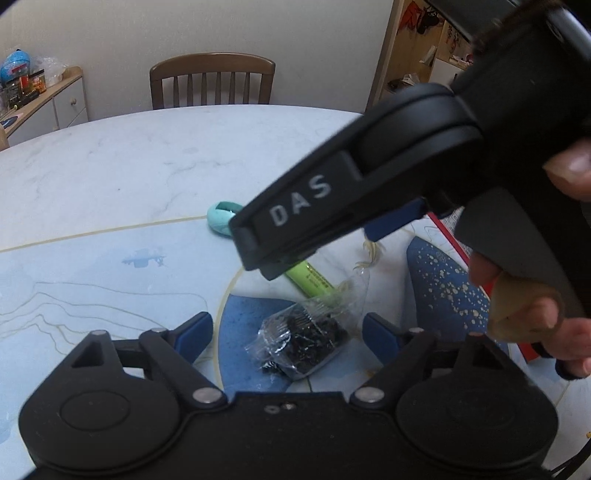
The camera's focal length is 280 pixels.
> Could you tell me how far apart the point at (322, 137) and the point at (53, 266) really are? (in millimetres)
380 mm or so.
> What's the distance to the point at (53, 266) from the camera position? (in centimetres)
Approximately 17.1 cm.
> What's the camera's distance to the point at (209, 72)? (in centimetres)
It's roughly 80.0 cm from the lens.
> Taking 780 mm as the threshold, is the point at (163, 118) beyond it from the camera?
nope
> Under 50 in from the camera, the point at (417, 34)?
nope
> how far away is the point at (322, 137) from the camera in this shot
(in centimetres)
That's 38.8 cm.
